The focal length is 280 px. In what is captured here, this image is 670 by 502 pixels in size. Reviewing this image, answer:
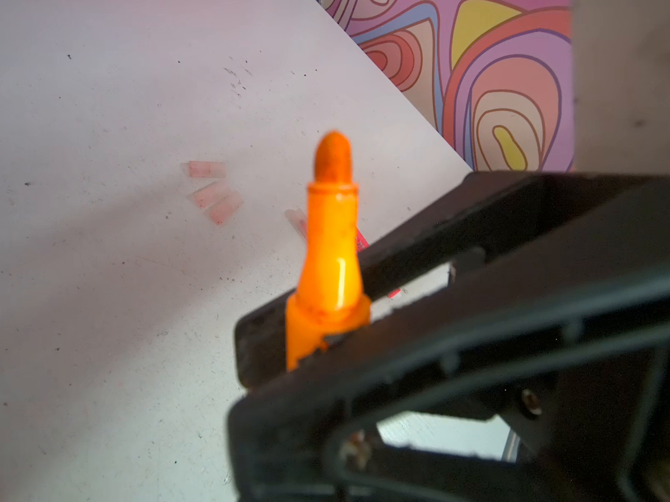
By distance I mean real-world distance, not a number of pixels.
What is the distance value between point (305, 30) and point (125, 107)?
1.165 feet

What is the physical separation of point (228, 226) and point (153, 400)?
0.504 feet

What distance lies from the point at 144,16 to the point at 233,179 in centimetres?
26.0

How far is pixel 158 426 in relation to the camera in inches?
7.92

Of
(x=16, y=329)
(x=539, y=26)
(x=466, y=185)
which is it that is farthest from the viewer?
(x=539, y=26)

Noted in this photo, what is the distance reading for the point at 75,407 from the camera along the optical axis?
0.186 meters

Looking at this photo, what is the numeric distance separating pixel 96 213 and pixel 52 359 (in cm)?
11.5

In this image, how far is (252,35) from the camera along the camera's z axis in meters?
0.435

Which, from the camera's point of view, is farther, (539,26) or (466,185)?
(539,26)

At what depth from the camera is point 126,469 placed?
0.185 m

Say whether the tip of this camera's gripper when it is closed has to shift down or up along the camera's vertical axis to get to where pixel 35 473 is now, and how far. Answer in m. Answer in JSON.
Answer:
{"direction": "down", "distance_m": 0.079}

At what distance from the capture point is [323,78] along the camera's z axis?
46.5 centimetres

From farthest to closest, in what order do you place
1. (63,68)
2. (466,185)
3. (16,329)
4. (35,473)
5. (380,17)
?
1. (380,17)
2. (63,68)
3. (16,329)
4. (35,473)
5. (466,185)

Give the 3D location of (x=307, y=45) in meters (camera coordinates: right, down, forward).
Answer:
(-0.049, -0.337, 0.486)

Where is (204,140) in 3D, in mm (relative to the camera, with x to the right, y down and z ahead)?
(-151, -119, 316)

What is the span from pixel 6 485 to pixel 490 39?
2.373 ft

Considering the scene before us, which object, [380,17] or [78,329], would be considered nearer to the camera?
[78,329]

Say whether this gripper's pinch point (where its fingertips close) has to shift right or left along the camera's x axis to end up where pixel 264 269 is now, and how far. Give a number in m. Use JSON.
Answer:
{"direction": "left", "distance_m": 0.068}

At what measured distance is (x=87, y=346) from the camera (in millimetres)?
201

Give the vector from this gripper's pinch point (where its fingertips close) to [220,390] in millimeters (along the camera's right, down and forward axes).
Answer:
(-89, 57, 132)

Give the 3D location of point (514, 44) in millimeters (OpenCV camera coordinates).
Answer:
(290, -313, 464)

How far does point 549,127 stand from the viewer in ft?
1.599

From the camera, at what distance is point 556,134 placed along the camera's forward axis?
0.486 metres

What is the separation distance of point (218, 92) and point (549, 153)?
1.791 ft

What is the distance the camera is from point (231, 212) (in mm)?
293

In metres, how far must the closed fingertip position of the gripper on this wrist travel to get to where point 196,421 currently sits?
0.171

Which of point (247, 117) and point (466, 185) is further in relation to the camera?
point (247, 117)
